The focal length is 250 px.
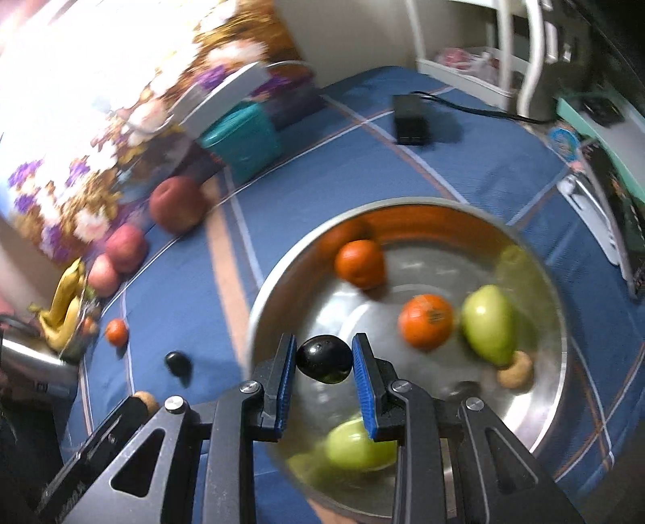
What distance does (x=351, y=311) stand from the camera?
7.49 inches

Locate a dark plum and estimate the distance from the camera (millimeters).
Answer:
(324,360), 110 millimeters

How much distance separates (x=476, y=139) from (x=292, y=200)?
23.4 cm

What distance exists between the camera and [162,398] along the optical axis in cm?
21.1

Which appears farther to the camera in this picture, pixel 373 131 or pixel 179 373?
pixel 373 131

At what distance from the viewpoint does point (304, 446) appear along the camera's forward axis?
147mm

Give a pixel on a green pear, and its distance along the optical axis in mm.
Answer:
(487, 322), 124 mm

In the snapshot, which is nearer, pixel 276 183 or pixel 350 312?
pixel 350 312

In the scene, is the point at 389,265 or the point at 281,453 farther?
the point at 389,265

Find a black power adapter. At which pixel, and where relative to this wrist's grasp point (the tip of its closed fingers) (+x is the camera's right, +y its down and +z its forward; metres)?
[410,117], offset (0.092, -0.203, 0.079)

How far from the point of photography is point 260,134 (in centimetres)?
25.7

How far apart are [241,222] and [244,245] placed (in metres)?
0.034

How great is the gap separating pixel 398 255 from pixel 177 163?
0.338 m

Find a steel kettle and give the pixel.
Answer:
[28,358]

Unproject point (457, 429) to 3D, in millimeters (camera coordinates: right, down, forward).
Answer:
(45, 50, 61)

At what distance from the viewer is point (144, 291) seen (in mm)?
286

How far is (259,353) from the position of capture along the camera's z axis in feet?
0.558

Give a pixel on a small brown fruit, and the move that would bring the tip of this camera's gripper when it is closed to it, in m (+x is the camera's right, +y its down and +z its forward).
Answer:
[516, 369], offset (0.126, 0.024, -0.014)

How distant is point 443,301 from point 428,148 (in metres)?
0.186

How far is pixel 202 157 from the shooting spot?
31.2 cm

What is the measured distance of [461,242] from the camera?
6.71 inches

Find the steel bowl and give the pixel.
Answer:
[556, 362]

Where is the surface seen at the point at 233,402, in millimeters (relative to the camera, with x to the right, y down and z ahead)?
(-28, 39, 67)
